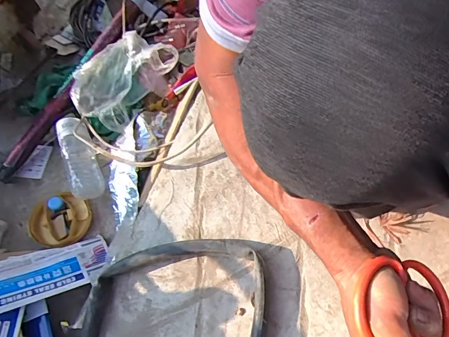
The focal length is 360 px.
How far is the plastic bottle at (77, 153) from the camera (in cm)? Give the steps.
Opposite edges: (69, 117), (91, 199)
Actual span ≈ 19.3 cm
Span in pixels = √((91 - 69)² + (199 - 117)²) = 85 px
Distance = focal length · actual span / span in pixels = 360 · 19.3 / 85 = 81.7 cm
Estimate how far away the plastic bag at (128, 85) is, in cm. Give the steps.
Opposite edges: (82, 116), (164, 44)
Actual span ≈ 25.3 cm
Span in pixels = √((164 - 82)² + (116 - 44)²) = 109 px
Distance = focal length · actual span / span in pixels = 360 · 25.3 / 109 = 83.6 cm
